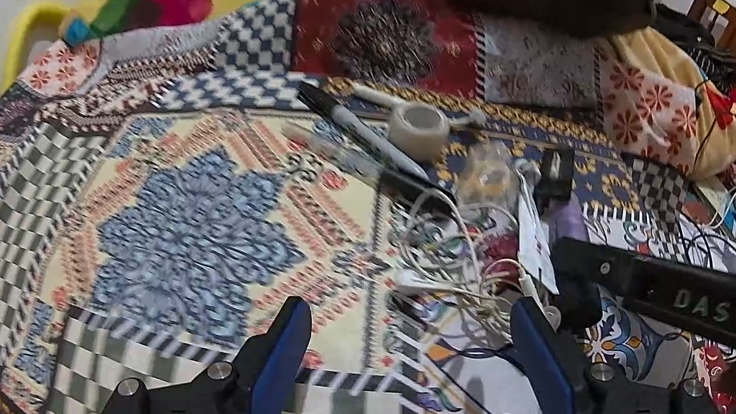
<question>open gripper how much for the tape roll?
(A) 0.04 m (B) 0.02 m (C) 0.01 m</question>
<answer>A</answer>
